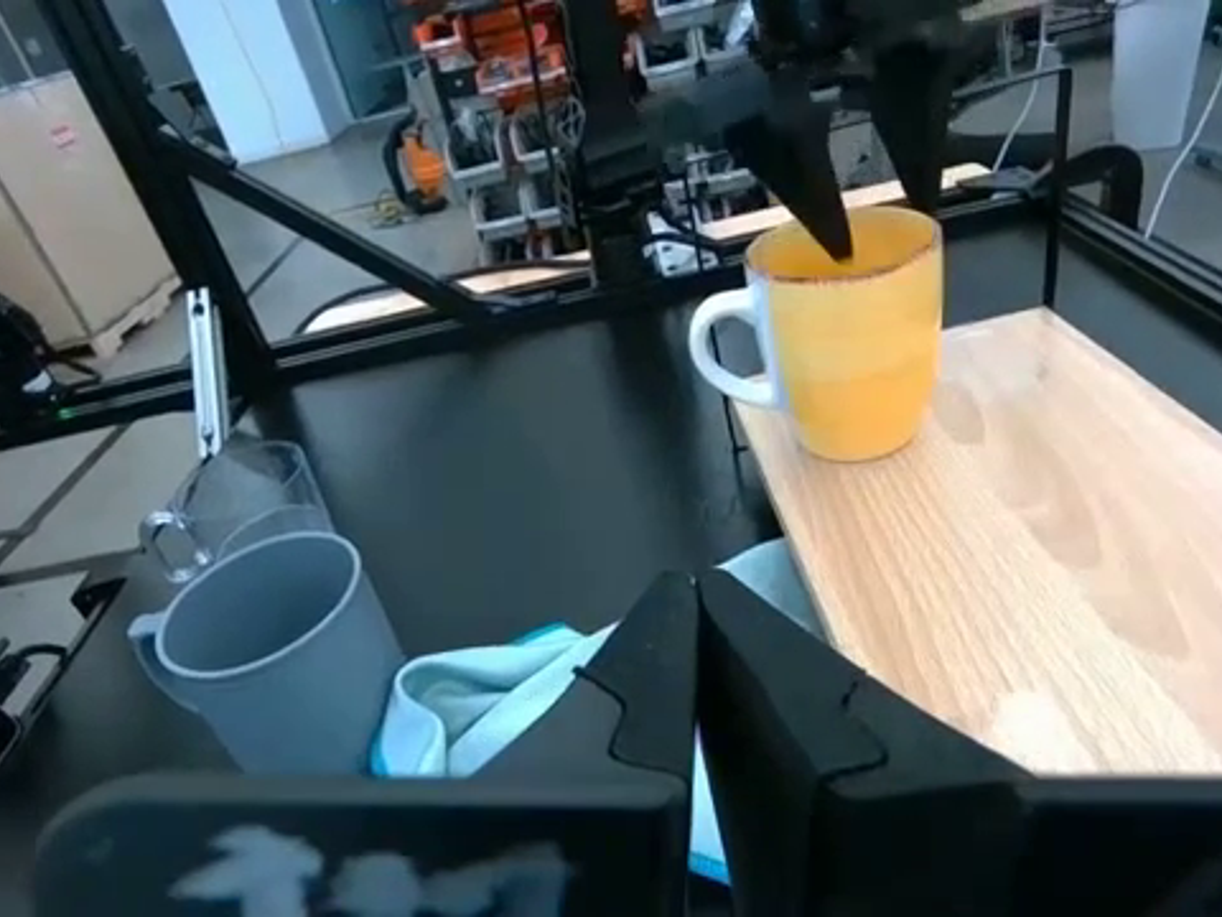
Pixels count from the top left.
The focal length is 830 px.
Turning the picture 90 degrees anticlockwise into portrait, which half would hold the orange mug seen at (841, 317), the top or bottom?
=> top
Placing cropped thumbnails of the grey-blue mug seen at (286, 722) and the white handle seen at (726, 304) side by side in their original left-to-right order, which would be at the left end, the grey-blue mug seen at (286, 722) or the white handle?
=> the grey-blue mug
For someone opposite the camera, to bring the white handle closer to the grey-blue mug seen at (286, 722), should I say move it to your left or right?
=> right
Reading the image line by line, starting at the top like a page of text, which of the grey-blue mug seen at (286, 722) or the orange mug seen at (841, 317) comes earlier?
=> the orange mug
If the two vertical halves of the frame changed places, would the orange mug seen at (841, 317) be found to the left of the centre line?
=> yes
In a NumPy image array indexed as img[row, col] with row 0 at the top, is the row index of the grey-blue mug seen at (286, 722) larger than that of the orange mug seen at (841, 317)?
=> yes
